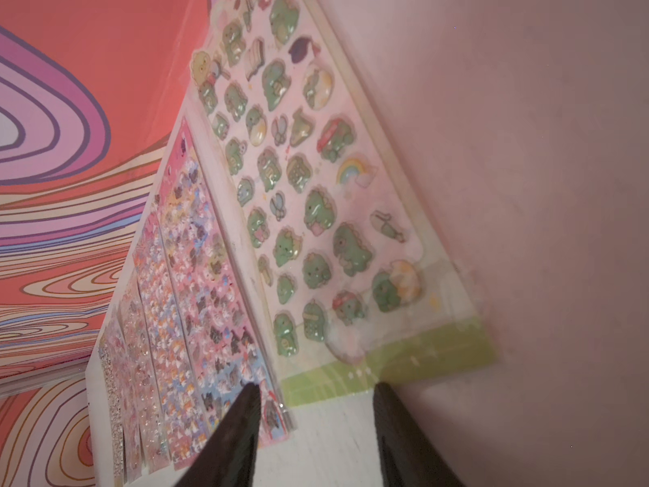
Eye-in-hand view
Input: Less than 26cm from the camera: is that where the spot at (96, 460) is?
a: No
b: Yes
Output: a
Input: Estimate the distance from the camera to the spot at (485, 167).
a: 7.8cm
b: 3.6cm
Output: a
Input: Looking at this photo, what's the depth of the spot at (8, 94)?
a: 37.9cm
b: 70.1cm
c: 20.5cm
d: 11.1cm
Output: c
